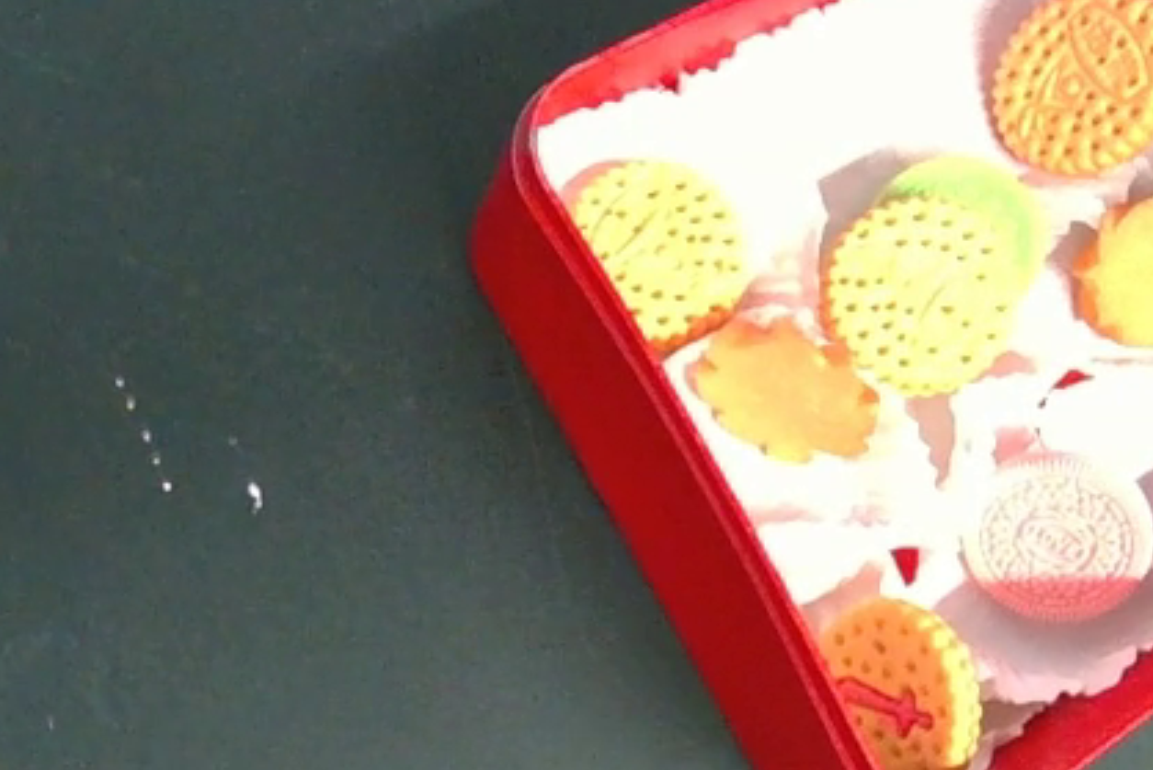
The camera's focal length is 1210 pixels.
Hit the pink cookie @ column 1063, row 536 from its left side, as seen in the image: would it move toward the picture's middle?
No
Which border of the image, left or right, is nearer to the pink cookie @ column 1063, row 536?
Right
